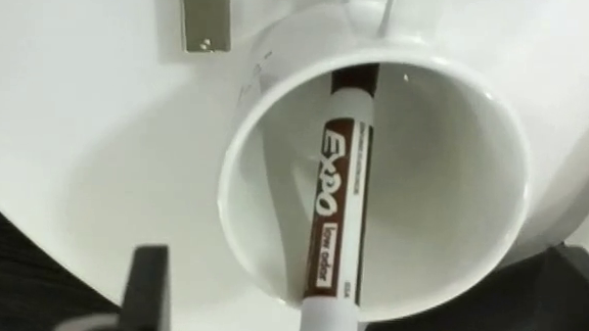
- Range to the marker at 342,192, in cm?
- About 23 cm.
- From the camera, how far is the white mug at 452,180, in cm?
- Roughly 27 cm from the viewpoint.
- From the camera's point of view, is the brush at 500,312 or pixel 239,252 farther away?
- The brush at 500,312 is deeper.
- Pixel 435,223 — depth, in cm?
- I'd estimate 27 cm.
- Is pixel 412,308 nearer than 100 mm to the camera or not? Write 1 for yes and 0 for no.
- 0
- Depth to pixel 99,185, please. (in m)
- Roughly 0.31 m.
